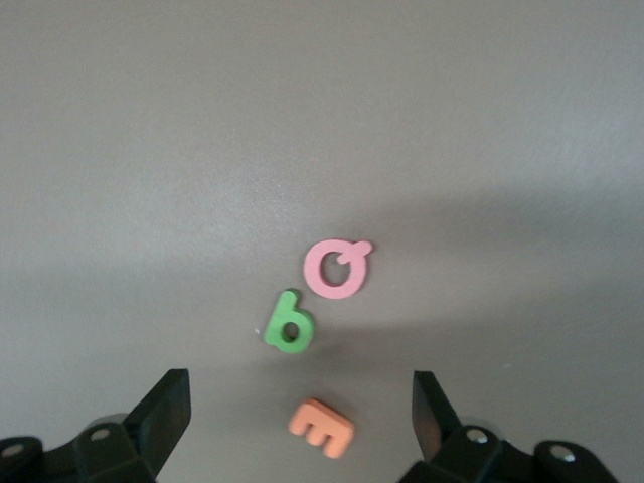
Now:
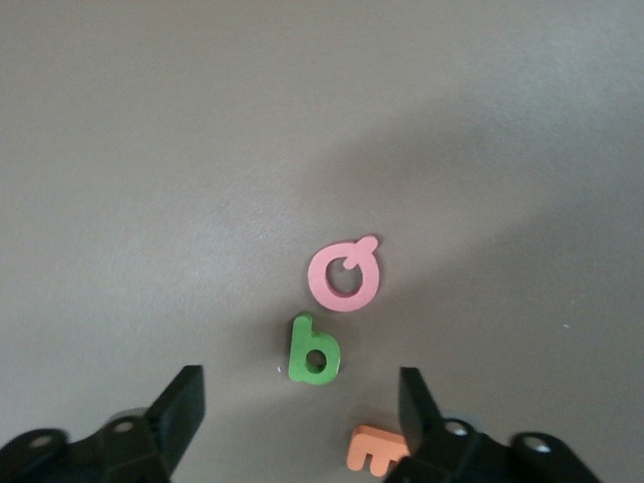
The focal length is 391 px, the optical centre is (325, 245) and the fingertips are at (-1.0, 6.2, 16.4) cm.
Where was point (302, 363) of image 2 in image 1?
[278, 330]
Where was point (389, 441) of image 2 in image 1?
[331, 418]
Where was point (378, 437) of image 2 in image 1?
[323, 412]
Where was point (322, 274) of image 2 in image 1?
[317, 261]
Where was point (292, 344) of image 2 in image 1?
[274, 312]
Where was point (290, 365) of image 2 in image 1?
[267, 329]
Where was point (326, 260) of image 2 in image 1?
[324, 250]
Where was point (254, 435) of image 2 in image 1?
[219, 380]
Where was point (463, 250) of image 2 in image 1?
[441, 276]
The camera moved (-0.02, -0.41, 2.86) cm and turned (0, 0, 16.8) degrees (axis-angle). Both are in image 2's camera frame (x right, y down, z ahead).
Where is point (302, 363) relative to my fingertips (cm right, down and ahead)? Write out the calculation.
Same point in image 1: (278, 330)
Lens distortion: small
Without the rotation = (278, 330) rotated by (0, 0, -16.8) degrees = (305, 340)
Parallax in y = 340 − 363 = -23 px
Pixels from centre = 340 − 245 = 95 px
Depth = (focal length × move down − pixels from centre × move ahead) ÷ parallax = (391 × (-0.41) − 95 × 2.86) ÷ (-23) = (-160.31 − 271.7) ÷ (-23) = -432.01 ÷ (-23) = 18.8 cm
Right of the camera = (x − centre x) × depth ÷ focal length = (302 − 325) × 18.8 ÷ 391 = -1.1 cm
Down from the camera = (y − centre y) × depth ÷ focal length = (363 − 245) × 18.8 ÷ 391 = 5.7 cm
From the fingertips = (right, down, depth) − fingertips = (-1.1, 5.7, 18.8) − (-1.0, 6.2, 16.4) = (-0.1, -0.5, 2.4) cm
Between the fingers? no
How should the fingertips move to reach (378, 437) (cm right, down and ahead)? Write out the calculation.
Same point in image 1: (323, 412)
Lens distortion: small
Without the rotation = (323, 412) rotated by (0, 0, -16.8) degrees = (371, 405)
Parallax in y = 405 − 437 = -32 px
Pixels from centre = 405 − 245 = 160 px
Depth = (focal length × move down − pixels from centre × move ahead) ÷ parallax = (391 × (-0.41) − 160 × 2.86) ÷ (-32) = (-160.31 − 457.6) ÷ (-32) = -617.91 ÷ (-32) = 19.3 cm
Right of the camera = (x − centre x) × depth ÷ focal length = (378 − 325) × 19.3 ÷ 391 = 2.6 cm
Down from the camera = (y − centre y) × depth ÷ focal length = (437 − 245) × 19.3 ÷ 391 = 9.5 cm
From the fingertips = (right, down, depth) − fingertips = (2.6, 9.5, 19.3) − (-1.0, 6.2, 16.4) = (3.6, 3.3, 2.9) cm
Between the fingers? no
